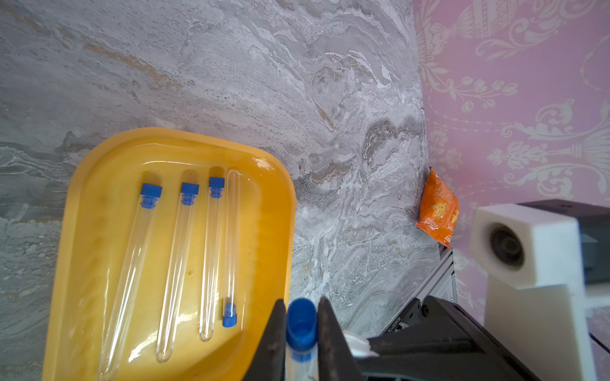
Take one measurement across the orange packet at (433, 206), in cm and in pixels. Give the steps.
True size ≈ 9.6 cm
Endpoints: (420, 203), (459, 213)
Size in the image = √((459 - 420)² + (213 - 203)²) = 40 px
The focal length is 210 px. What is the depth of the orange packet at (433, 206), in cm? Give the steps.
Depth = focal length × true size / size in the image = 210 × 9.6 / 40 = 50.4 cm
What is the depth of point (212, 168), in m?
0.229
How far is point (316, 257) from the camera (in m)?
0.324
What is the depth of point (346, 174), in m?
0.358
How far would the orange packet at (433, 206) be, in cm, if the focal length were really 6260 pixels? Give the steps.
Depth = focal length × true size / size in the image = 6260 × 9.6 / 40 = 1502.4 cm
